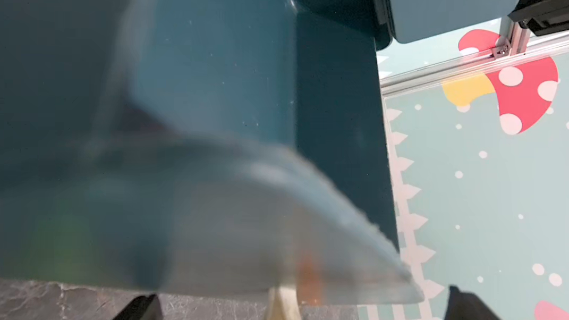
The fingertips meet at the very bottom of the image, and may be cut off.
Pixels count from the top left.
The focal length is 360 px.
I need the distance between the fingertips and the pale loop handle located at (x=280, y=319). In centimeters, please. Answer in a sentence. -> The pale loop handle located at (x=280, y=319) is 0.6 centimetres away.
